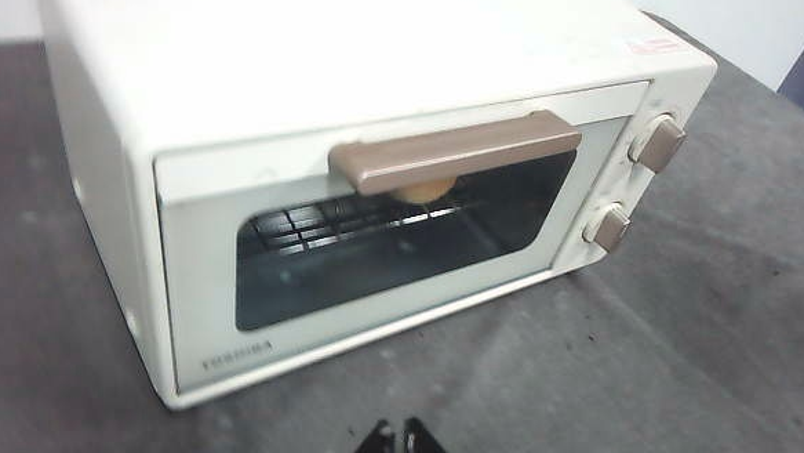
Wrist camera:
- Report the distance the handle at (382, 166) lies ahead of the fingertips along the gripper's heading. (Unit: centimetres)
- 15.2 cm.
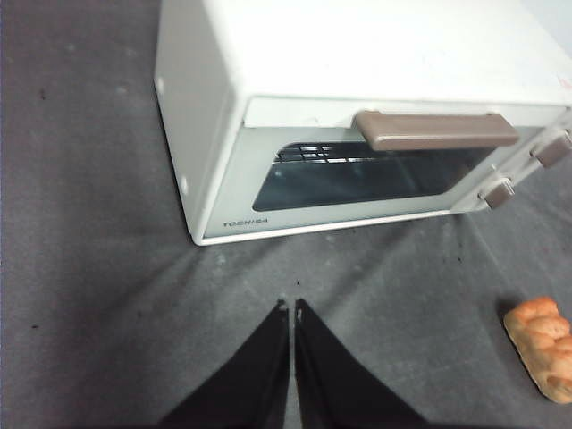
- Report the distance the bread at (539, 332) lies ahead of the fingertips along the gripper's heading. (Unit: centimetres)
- 23.8 cm.
